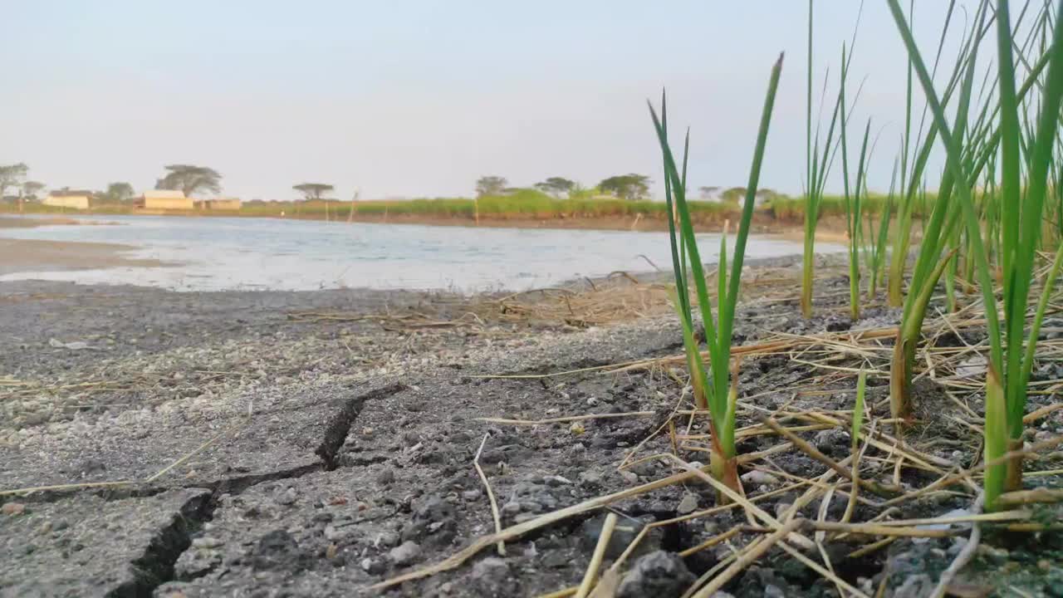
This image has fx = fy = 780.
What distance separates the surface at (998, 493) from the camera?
approx. 55 cm
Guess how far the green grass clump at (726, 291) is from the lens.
approx. 69 cm
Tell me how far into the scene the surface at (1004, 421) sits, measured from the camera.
approx. 54 cm
